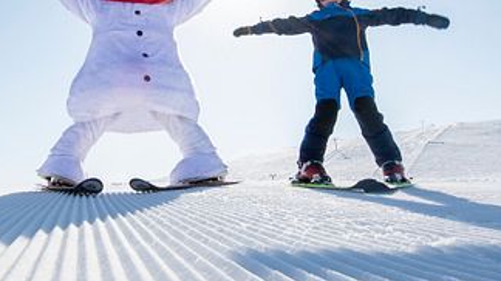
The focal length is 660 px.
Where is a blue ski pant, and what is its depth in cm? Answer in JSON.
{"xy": [359, 105], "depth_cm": 359.8}
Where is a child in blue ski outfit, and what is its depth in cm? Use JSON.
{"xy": [344, 71], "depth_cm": 367.3}
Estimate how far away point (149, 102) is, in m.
3.689
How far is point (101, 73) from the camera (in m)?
3.729
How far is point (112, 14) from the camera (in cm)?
389.2
